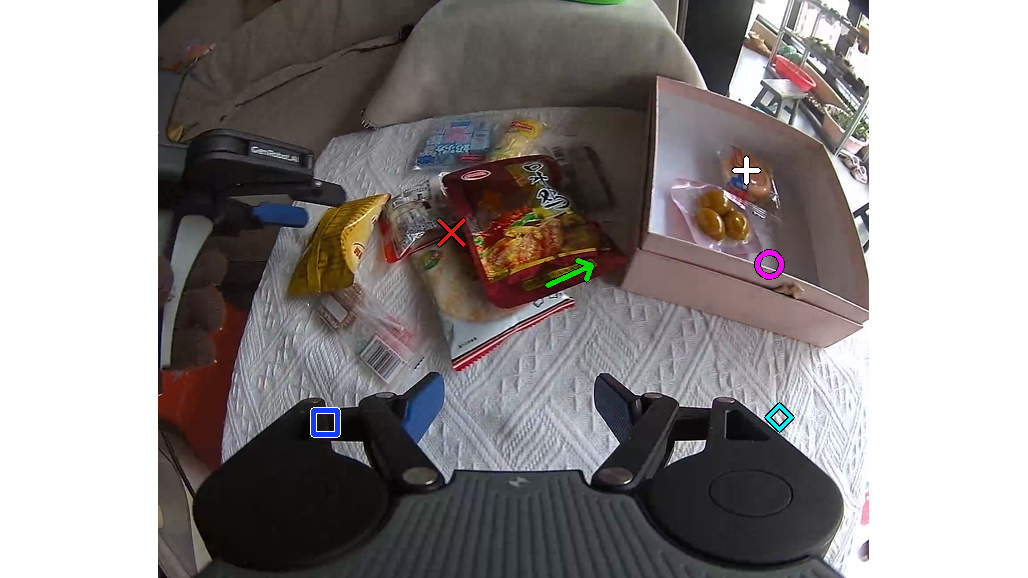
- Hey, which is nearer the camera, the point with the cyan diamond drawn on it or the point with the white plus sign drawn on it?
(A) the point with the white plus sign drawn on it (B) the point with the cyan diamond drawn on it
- B
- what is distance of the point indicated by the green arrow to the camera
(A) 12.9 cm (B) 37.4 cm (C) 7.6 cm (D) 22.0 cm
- D
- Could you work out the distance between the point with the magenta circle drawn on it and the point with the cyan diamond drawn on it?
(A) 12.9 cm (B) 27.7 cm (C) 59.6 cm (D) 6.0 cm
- A
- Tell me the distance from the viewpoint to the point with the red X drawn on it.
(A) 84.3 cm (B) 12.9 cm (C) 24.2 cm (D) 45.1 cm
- C
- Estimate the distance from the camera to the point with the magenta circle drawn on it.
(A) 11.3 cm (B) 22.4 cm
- B
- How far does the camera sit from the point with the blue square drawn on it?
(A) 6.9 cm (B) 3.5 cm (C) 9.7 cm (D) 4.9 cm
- A
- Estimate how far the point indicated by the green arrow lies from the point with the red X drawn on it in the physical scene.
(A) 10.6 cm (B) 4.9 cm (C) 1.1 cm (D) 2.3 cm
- A
